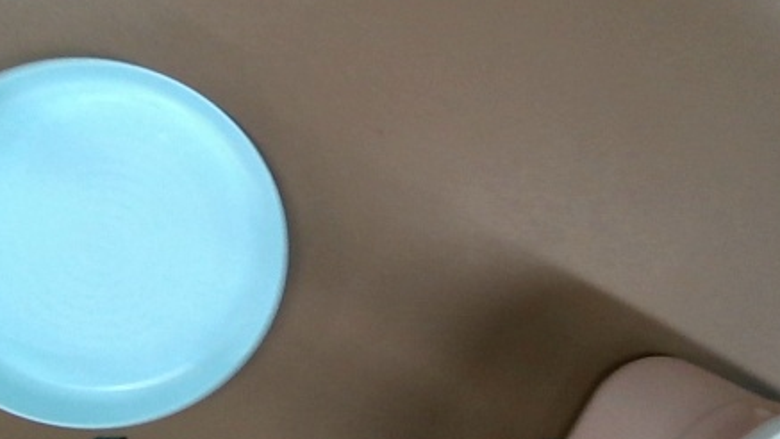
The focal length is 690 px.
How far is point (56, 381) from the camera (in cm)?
35.8
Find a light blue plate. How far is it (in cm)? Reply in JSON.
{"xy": [88, 231], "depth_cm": 35.1}
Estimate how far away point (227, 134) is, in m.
0.348
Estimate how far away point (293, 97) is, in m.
0.366
